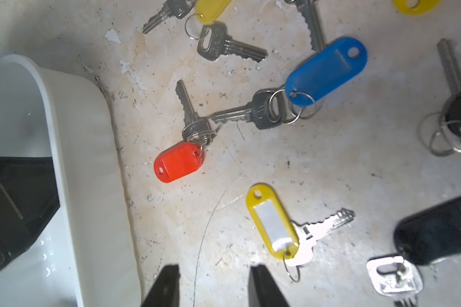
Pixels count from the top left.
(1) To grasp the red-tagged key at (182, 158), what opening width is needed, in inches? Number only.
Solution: 0.9
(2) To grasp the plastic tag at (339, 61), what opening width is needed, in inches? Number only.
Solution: 0.8
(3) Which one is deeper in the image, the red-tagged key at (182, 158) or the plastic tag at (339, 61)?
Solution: red-tagged key
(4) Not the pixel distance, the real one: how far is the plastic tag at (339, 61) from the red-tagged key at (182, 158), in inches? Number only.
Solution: 4.8
